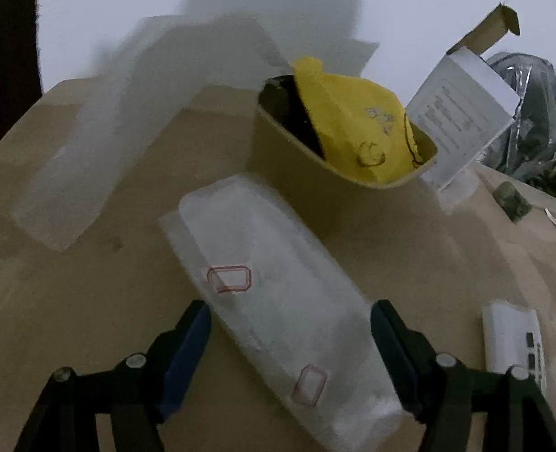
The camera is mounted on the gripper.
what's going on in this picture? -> a dark two-fingered gripper is over a brown table with a pale plastic-looking packet between its fingers, and a tan bin holding something yellow sits behind it.
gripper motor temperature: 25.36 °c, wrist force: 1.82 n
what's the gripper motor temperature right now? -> the gripper motor is at 25.36 °c.
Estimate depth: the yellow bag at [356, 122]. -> around 15.4cm
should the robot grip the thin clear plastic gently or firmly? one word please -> gently
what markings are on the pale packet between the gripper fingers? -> small red outlined shapes
